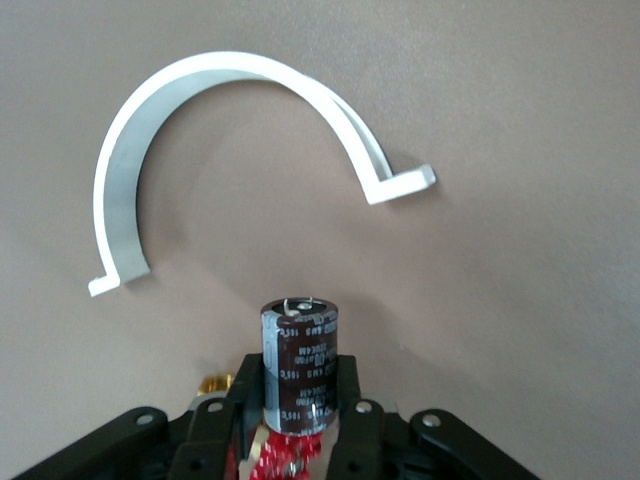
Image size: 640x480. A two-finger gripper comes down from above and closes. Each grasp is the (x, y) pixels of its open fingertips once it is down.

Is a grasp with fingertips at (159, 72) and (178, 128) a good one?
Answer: Yes

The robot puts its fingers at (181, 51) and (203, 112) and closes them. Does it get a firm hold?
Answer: Yes

